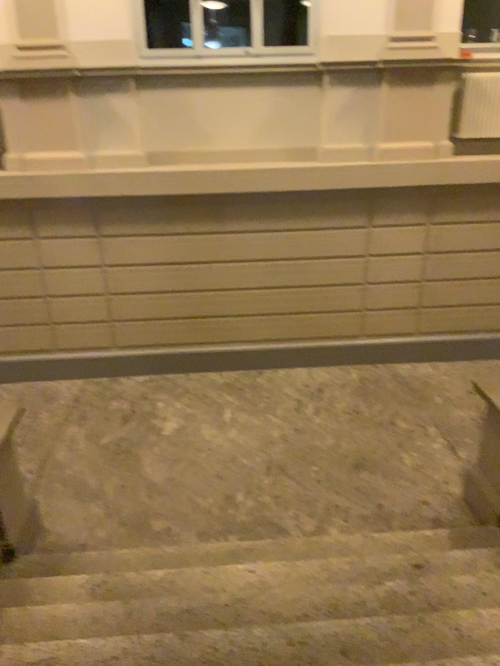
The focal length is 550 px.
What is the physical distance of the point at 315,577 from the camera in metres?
3.08

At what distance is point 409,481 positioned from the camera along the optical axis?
4.38m

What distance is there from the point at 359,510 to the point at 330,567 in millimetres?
904

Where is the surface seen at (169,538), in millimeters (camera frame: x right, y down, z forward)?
(-543, 1454, 3764)

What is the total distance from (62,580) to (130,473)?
55.1 inches

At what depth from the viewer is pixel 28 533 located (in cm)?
365

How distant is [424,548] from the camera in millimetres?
3484

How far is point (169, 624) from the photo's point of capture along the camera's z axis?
2.70 meters

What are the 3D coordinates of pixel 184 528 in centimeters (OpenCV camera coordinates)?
(-45, 143, 389)

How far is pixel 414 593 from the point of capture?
286 centimetres

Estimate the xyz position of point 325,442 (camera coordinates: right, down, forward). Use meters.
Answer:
(0.68, 1.04, 4.92)

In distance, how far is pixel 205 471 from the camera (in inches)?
180

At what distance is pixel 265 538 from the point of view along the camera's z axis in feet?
12.2

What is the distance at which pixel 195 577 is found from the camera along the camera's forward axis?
3215 millimetres
